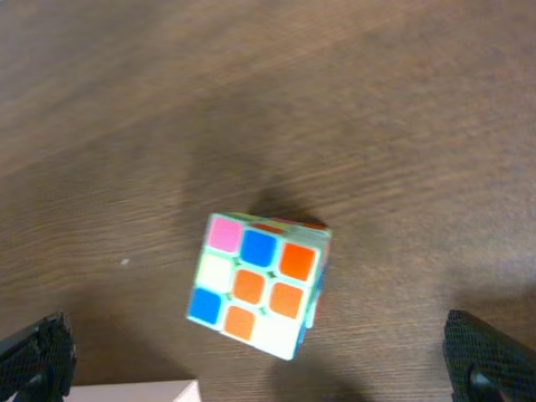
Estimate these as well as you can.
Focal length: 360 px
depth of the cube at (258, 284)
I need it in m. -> 0.172
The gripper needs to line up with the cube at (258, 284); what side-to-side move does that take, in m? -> 0.004 right
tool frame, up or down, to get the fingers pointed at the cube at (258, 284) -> down
